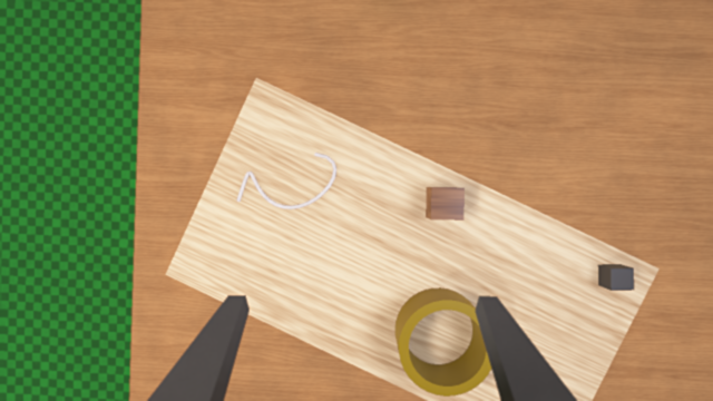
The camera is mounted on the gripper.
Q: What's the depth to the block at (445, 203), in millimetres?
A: 382
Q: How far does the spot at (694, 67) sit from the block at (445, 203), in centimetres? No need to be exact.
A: 31
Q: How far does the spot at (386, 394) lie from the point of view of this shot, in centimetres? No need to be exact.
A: 42
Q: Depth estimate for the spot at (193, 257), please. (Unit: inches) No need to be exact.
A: 17
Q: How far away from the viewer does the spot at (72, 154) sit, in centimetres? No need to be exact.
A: 127
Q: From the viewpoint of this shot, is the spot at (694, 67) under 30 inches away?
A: Yes.
